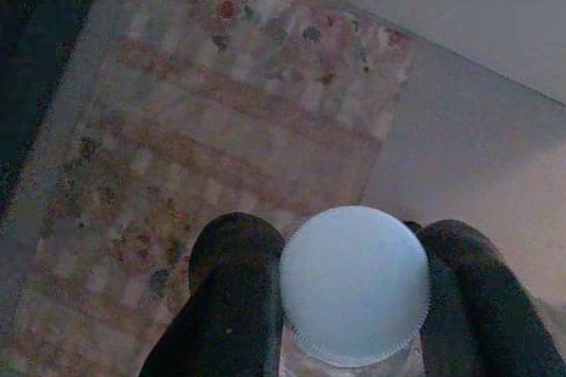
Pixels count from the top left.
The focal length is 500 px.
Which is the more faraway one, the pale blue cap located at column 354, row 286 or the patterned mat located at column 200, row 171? the patterned mat
